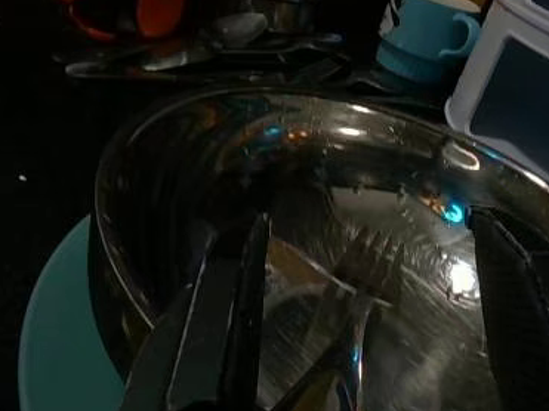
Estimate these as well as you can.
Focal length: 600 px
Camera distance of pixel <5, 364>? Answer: 197 mm
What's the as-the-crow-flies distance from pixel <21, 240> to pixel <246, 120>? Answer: 103 mm
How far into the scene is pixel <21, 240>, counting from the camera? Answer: 243 mm
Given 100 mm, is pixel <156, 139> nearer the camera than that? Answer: no
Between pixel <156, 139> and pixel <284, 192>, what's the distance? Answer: 48 mm
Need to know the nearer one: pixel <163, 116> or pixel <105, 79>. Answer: pixel <163, 116>
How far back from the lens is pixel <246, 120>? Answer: 208 mm
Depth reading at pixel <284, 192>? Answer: 206 mm
